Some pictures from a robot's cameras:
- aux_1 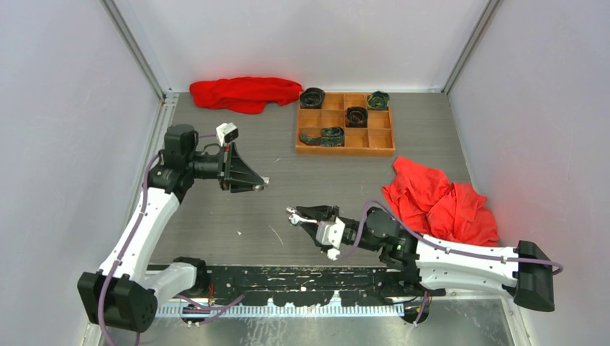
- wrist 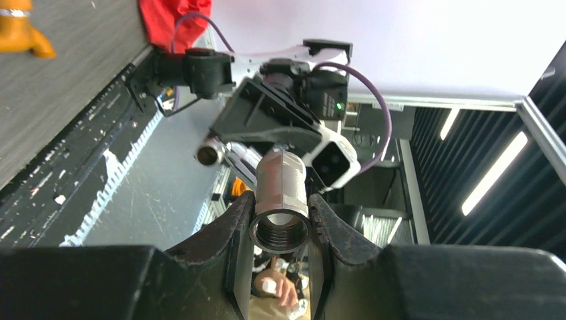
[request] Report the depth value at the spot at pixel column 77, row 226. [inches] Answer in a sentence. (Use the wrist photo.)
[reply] The range from the camera to the spot at pixel column 77, row 226 is 15.7 inches.
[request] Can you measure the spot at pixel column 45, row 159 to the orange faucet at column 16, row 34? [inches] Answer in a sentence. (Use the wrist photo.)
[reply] As the crow flies, the spot at pixel column 45, row 159 to the orange faucet at column 16, row 34 is 5.6 inches.
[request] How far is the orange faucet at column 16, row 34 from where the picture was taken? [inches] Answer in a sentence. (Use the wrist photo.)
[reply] The orange faucet at column 16, row 34 is at a depth of 11.1 inches.
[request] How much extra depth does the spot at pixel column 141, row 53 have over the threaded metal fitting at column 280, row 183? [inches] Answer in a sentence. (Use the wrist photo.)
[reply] The extra depth of the spot at pixel column 141, row 53 over the threaded metal fitting at column 280, row 183 is 15.3 inches.
